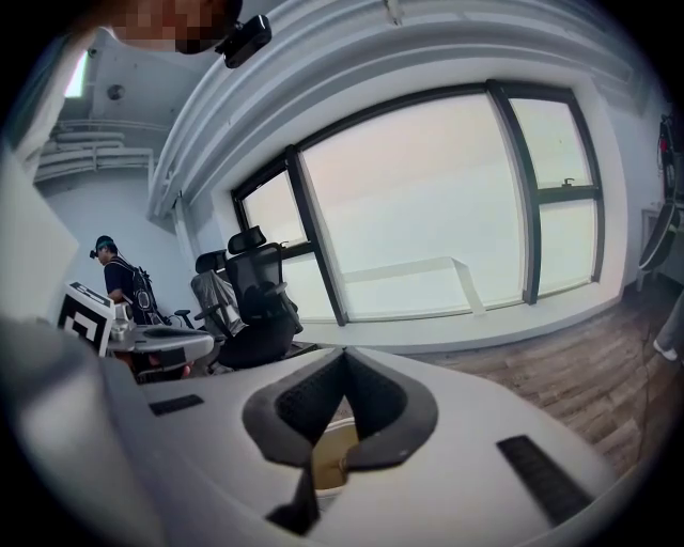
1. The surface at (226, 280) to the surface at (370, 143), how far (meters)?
1.682 m
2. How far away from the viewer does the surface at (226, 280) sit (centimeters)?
129.9 cm
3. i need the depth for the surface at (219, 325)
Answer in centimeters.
94.4 cm
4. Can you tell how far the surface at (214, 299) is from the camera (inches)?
44.9 in
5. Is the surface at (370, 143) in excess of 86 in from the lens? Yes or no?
no
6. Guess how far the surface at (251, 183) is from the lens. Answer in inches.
57.1 in
